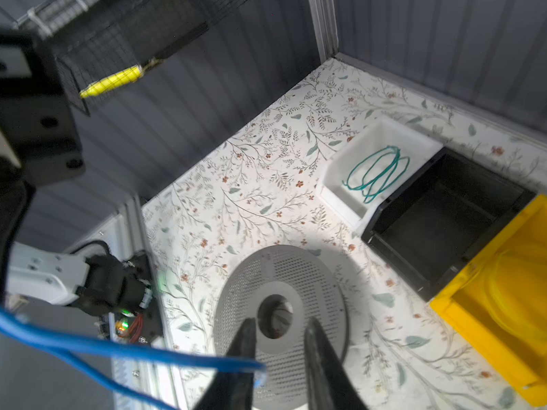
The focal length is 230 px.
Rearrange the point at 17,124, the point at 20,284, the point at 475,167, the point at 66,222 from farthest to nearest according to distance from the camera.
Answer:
the point at 66,222 > the point at 20,284 > the point at 475,167 > the point at 17,124

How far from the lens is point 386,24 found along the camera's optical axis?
51.9cm

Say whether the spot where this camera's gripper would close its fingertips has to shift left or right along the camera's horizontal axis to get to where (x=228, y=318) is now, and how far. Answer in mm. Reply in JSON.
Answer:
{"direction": "left", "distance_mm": 70}

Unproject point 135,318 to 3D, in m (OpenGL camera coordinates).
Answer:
(-0.283, -0.219, -0.490)

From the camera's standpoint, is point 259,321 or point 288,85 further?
point 288,85

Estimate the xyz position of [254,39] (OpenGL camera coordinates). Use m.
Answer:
(-0.050, 0.413, -0.604)

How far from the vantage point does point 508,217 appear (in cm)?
27.0

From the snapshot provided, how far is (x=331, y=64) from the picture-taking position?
66.8 cm

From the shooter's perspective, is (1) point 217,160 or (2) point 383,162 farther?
(1) point 217,160

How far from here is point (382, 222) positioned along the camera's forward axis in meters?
0.362

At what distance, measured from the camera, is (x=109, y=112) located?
55.1 centimetres

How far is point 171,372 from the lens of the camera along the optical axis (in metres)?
0.421

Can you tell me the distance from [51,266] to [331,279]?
16.63 inches

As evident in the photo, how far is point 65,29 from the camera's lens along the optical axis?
42.7 cm

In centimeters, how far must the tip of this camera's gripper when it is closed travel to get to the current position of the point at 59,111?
15.2

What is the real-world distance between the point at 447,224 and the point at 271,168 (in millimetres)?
366

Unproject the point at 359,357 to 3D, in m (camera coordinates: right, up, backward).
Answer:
(0.124, -0.204, -0.328)

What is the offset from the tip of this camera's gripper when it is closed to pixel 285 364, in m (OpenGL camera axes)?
(0.014, -0.144, -0.204)

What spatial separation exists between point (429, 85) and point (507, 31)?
175 mm

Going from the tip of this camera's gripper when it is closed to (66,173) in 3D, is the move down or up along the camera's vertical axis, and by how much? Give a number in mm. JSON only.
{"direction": "up", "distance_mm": 66}

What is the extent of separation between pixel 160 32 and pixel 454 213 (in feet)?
1.901

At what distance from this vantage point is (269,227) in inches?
19.11

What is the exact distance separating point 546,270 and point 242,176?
1.787ft

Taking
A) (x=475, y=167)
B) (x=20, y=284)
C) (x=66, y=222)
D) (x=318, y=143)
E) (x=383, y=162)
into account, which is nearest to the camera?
(x=475, y=167)

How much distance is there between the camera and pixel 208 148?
732 mm

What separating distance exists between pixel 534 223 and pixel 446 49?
0.352 meters

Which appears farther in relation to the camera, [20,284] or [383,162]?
[383,162]
